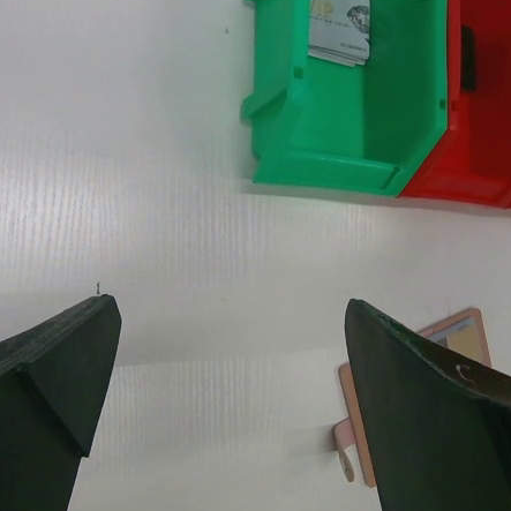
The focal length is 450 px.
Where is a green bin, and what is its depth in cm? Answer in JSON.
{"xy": [335, 126], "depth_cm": 35.6}
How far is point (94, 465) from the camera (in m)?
0.284
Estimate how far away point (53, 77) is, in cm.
28.1
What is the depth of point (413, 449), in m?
0.088
